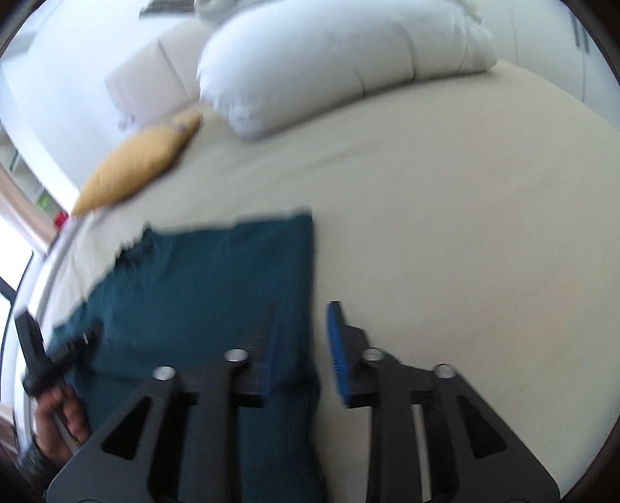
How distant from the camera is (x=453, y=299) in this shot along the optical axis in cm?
12.9

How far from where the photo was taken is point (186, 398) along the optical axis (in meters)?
0.060

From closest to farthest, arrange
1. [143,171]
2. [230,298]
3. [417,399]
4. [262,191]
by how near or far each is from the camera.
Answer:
[417,399] < [230,298] < [262,191] < [143,171]

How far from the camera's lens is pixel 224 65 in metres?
0.253

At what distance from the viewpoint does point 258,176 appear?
289 millimetres

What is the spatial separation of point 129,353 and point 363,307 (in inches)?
9.50

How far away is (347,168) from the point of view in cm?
23.8

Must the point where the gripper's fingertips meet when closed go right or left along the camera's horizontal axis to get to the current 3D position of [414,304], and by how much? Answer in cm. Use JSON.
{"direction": "right", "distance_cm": 6.7}

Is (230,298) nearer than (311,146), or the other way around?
(230,298)

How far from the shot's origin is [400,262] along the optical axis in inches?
6.19

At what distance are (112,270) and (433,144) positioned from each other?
1.616ft

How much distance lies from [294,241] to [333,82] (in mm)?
263

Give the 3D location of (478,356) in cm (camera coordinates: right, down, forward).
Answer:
(10.0, 6.3, 10.2)

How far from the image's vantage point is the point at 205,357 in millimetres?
157

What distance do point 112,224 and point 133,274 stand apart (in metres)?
0.313

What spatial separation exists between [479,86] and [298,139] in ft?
1.179

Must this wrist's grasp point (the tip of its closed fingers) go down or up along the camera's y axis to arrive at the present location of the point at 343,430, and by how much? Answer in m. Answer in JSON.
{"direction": "down", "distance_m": 0.066}

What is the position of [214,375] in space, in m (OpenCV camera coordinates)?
(-0.029, 0.040, 0.064)

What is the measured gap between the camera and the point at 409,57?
0.261 meters

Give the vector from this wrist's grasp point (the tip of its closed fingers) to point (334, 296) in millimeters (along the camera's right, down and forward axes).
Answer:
(18, -4, 31)

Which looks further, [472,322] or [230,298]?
[230,298]

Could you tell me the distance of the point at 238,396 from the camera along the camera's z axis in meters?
0.062

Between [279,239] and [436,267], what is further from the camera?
[279,239]

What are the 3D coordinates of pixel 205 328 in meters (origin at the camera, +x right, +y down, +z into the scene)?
(-0.081, 0.065, 0.174)

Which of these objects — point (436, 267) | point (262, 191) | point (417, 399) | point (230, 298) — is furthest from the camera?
point (262, 191)

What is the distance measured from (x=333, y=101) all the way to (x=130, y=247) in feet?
1.305

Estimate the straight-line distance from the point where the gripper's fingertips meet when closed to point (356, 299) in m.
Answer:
0.040
